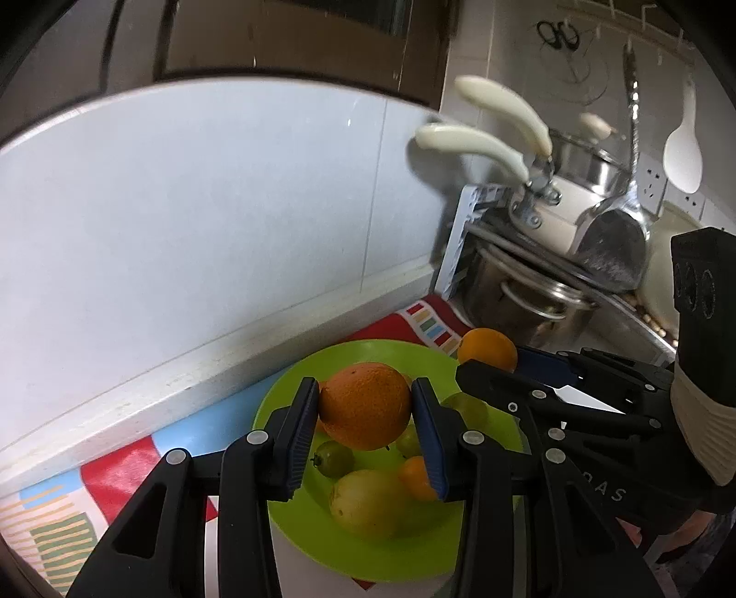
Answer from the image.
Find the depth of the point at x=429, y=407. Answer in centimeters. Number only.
9.6
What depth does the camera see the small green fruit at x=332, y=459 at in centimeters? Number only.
17.5
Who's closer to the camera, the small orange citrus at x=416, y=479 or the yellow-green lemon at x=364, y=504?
yellow-green lemon
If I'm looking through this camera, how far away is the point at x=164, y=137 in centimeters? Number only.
10.2
